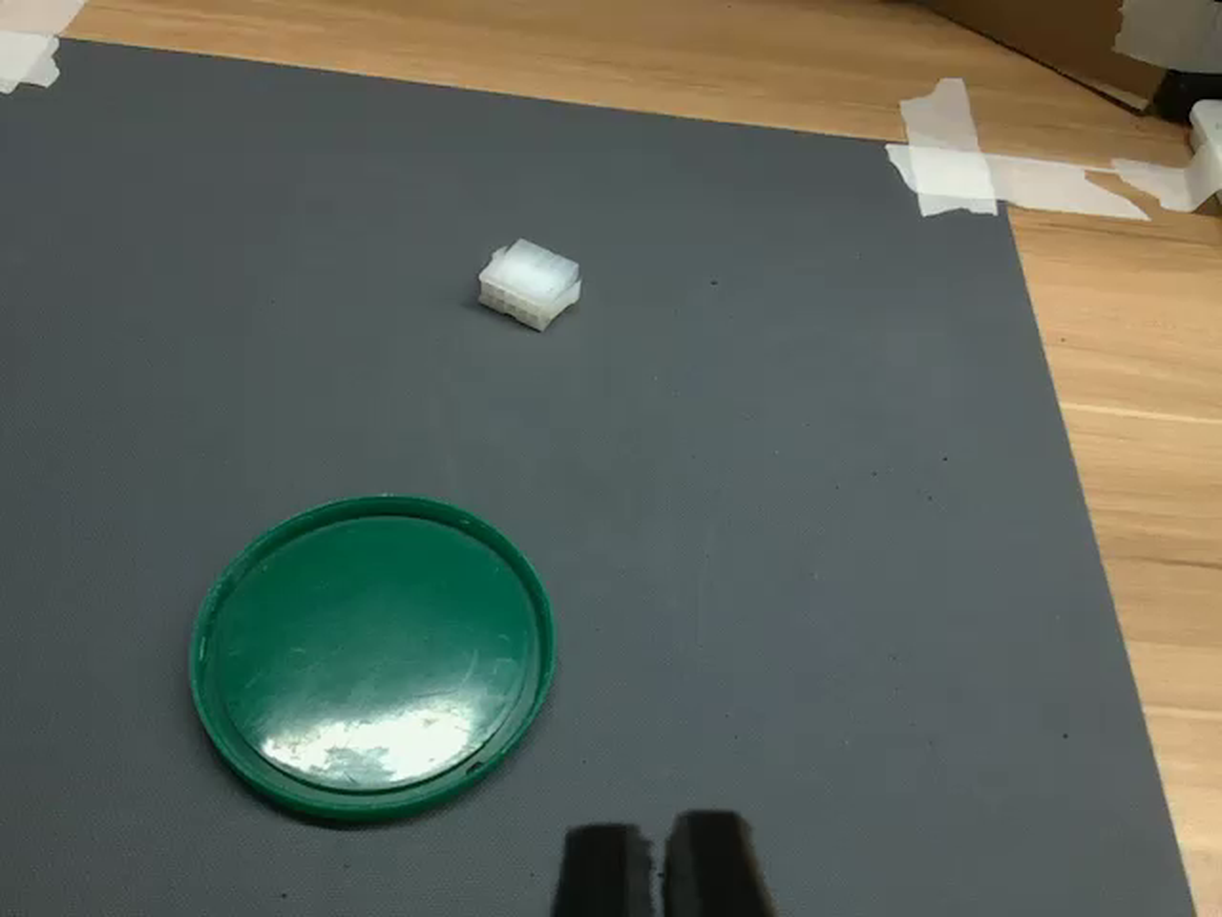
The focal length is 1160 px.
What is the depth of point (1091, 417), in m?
0.38
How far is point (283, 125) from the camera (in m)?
0.43
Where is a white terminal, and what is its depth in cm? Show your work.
Location: (529, 285)
Edge pixels: (486, 263), (573, 304)
Apparent size = √((573 − 486)² + (304 − 263)²) = 96 px
Actual size ≈ 3.0 cm
Distance from the camera = focal length × actual size ÷ apparent size = 1160 × 3.0 ÷ 96 = 36.2 cm
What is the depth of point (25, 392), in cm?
33.3
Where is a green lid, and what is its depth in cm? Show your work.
Location: (373, 656)
Edge pixels: (212, 743), (534, 568)
Apparent size = √((534 − 212)² + (743 − 568)²) = 366 px
Actual size ≈ 8.7 cm
Distance from the camera = focal length × actual size ÷ apparent size = 1160 × 8.7 ÷ 366 = 27.6 cm
